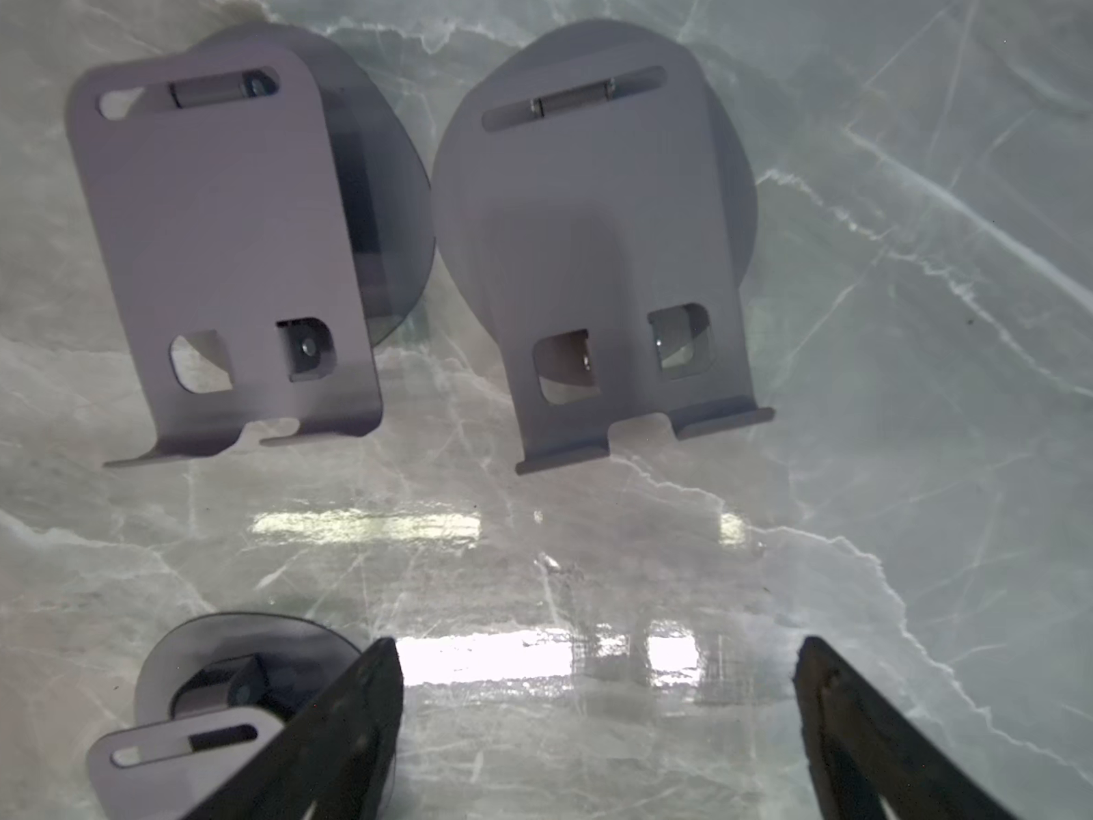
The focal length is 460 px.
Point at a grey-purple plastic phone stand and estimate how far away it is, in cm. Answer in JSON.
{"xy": [593, 183], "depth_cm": 11.0}
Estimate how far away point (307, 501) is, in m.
0.139
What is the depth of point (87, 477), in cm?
13.8
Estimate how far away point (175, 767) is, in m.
0.128
